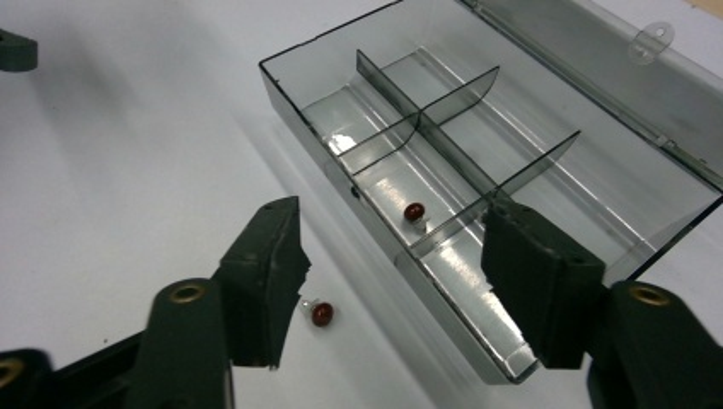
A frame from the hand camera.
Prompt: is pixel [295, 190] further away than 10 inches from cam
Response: no

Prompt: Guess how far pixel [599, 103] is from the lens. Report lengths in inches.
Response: 7.0 inches

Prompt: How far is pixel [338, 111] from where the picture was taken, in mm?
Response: 231 millimetres

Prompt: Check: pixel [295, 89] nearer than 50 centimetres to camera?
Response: yes

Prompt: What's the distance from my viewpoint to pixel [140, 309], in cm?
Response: 17.6 centimetres

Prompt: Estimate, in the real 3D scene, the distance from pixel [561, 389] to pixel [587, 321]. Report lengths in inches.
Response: 4.5 inches

